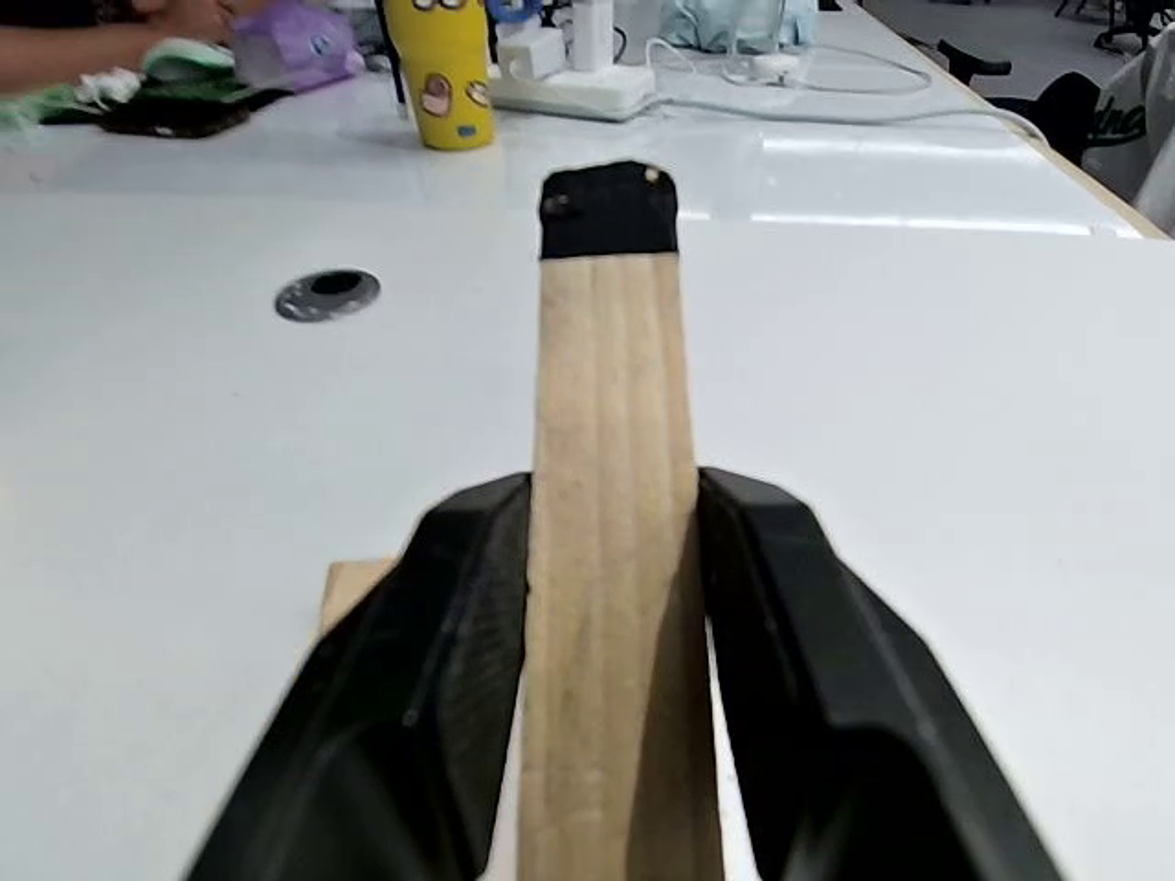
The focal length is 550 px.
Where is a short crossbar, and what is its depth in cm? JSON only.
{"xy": [617, 459], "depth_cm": 9.3}
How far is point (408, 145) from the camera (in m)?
0.539
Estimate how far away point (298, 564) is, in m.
0.201
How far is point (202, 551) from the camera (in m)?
0.205
